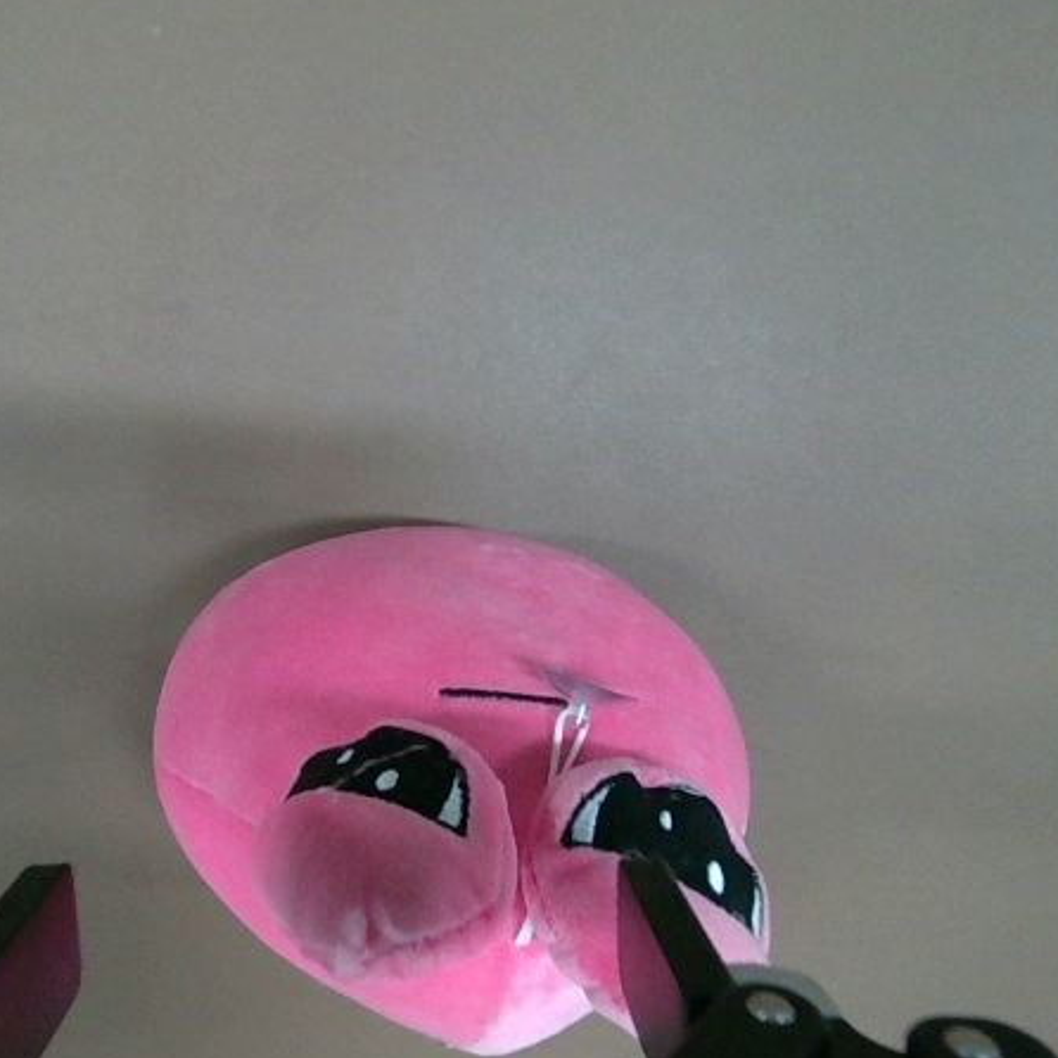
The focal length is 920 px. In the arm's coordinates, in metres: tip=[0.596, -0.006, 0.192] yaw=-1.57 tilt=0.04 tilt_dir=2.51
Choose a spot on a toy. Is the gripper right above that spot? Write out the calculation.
Toy: pixel (428, 724)
Spot straight below the gripper: (352, 851)
Gap right in the image ≈ 0.015 m
Gap up in the image ≈ 0.009 m
Image right, in the arm's axes = (cos(yaw), sin(yaw)) = (cos(-1.57), sin(-1.57)) = (0.001, -1.000)
Image up, in the arm's axes = (-sin(yaw), cos(yaw)) = (1.000, 0.001)
Move = gap right × image right + gap up × image up = 0.015 × (0.001, -1.000) + 0.009 × (1.000, 0.001) = (0.009, -0.015) m
Target = tip + move = (0.596, -0.006) + (0.009, -0.015) = (0.605, -0.021) m
Distance to move = √(0.009² + (-0.015)²) = 0.017 m
Lined up (within 0.02 m)? 0.017 < 0.02, so yes
